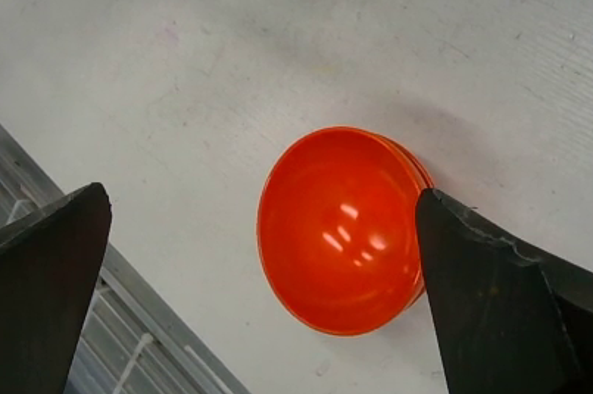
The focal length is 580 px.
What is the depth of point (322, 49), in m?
0.418
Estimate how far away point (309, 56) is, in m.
0.423
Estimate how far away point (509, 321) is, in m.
0.090
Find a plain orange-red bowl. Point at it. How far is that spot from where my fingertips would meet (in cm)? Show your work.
Where the fingertips would meet: pixel (261, 202), depth ≈ 14.9 cm
Plain orange-red bowl: pixel (336, 225), depth ≈ 34.1 cm
Ahead = object depth − fingertip depth = 34.1 − 14.9 = 19.2 cm
Right of the fingertips ≈ 3.6 cm
Down from the fingertips ≈ 3.5 cm
Total distance = √(ahead² + right² + down²) = √(19.2² + 3.6² + 3.5²) = 19.8 cm
